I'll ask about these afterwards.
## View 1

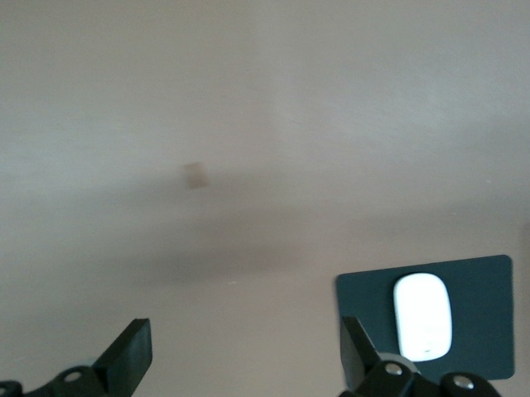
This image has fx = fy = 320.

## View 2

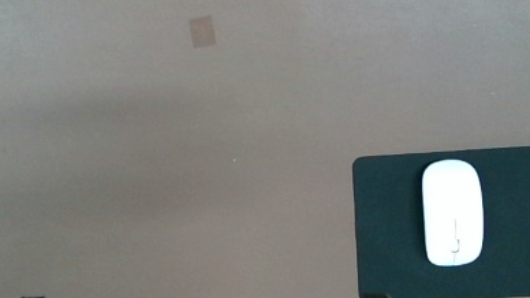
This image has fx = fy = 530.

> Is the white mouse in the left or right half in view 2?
right
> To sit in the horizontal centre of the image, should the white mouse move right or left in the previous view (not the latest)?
left
